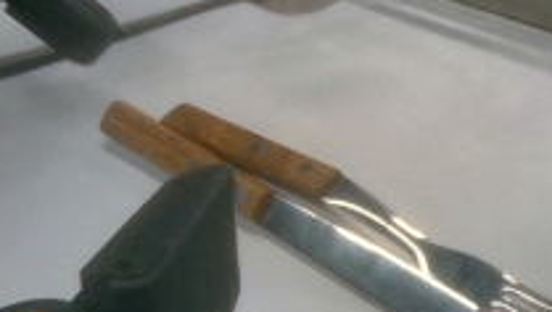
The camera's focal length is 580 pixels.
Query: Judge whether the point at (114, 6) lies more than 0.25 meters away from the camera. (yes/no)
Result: yes
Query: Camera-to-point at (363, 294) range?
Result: 0.182 meters
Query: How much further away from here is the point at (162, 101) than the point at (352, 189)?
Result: 0.090 meters
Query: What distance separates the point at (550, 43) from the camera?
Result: 0.248 meters
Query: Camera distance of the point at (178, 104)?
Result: 0.280 meters
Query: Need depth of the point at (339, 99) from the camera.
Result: 0.255 meters
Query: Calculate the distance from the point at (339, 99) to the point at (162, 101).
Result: 0.086 meters
